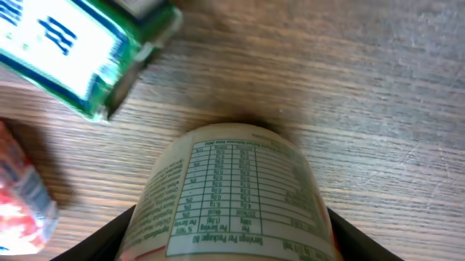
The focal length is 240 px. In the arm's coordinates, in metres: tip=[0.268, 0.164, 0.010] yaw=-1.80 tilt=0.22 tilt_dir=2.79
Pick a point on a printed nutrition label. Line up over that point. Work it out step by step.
Printed nutrition label: pixel (232, 196)
Going straight down, the gripper lands at: (231, 172)
Offset right in the image ≈ 0.002 m
Offset up in the image ≈ 0.032 m (as if seen from straight overhead; perspective puts the point's pixel below the landing spot)
Image right, in the arm's axes = (cos(yaw), sin(yaw)) = (cos(-1.80), sin(-1.80)) = (-0.227, -0.974)
Image up, in the arm's axes = (-sin(yaw), cos(yaw)) = (0.974, -0.227)
Move = offset right × image right + offset up × image up = 0.002 × (-0.227, -0.974) + 0.032 × (0.974, -0.227) = (0.031, -0.009) m
Goal = tip + move = (0.268, 0.164) + (0.031, -0.009) = (0.299, 0.155) m
Length of the move = √(0.031² + (-0.009)²) = 0.032 m
Lined up to begin with (within 0.02 m)? 0.032 ≥ 0.02, so no
